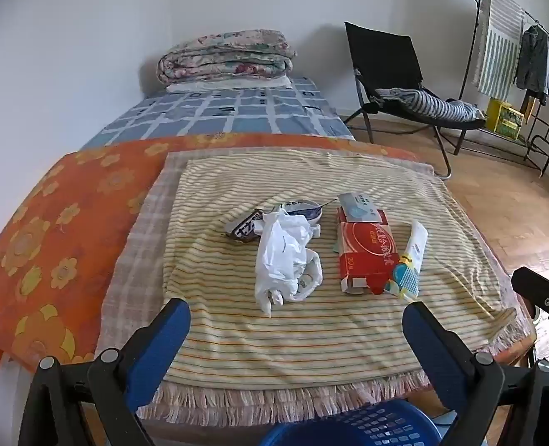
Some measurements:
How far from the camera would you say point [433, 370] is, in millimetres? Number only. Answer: 68
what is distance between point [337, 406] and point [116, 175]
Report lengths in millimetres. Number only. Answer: 624
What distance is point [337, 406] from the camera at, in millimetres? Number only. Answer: 207
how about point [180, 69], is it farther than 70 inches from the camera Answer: no
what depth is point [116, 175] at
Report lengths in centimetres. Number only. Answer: 52.8
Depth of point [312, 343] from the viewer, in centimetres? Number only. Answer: 26.0
